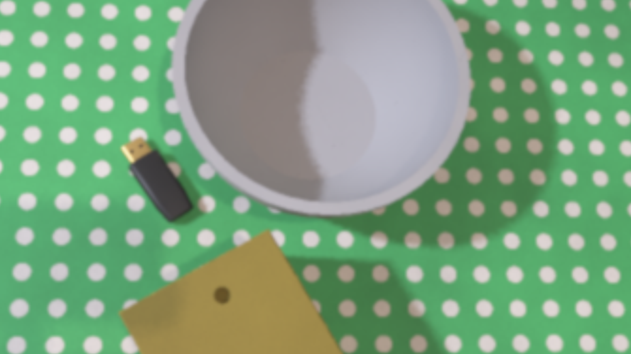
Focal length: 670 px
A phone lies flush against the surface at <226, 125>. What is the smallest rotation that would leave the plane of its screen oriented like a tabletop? Approximately 49 degrees.
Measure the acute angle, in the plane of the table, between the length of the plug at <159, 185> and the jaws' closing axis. Approximately 54 degrees.
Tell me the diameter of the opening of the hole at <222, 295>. Approximately 0.5 cm.
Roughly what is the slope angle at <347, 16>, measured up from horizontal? Approximately 55 degrees.
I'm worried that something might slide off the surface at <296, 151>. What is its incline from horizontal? Approximately 0 degrees.
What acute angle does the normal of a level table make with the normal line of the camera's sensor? Approximately 20 degrees.
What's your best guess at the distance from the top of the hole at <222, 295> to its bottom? Approximately 0.3 cm.
